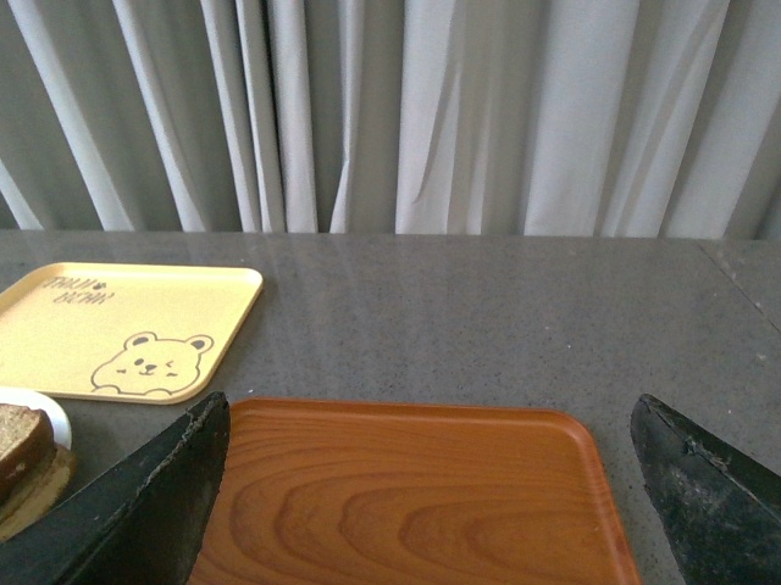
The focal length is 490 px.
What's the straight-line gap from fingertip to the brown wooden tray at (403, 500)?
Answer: ~27.2 centimetres
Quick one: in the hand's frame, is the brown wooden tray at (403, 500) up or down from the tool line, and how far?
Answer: down: 22.7 centimetres
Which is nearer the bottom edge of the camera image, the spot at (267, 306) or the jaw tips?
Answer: the jaw tips
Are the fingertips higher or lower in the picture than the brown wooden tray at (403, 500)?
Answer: higher
